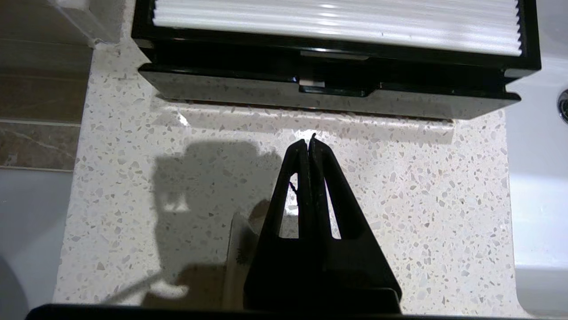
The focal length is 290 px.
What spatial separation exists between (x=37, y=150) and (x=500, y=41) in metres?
0.58

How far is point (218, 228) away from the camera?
0.20 m

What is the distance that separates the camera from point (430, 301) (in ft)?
0.66

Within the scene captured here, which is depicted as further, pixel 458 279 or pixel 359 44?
pixel 458 279

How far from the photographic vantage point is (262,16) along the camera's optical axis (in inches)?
5.78

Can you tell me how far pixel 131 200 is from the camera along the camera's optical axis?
19.4cm

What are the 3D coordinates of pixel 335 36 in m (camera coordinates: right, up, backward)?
(0.027, 0.068, -0.148)

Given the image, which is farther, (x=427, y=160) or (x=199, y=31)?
(x=427, y=160)

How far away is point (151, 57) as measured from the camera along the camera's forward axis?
156 mm

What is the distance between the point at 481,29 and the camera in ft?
0.51

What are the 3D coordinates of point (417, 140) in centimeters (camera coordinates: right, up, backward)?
(10.0, 1.9, -21.5)

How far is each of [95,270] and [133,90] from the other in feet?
0.41

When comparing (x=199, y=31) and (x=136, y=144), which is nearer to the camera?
(x=199, y=31)

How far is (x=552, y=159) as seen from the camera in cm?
36.9

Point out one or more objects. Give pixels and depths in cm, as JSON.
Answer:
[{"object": "counter", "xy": [399, 187], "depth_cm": 21.0}, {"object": "box", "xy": [328, 95], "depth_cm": 17.2}]

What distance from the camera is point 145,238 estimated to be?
0.19 meters

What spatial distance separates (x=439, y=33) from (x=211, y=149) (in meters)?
0.16
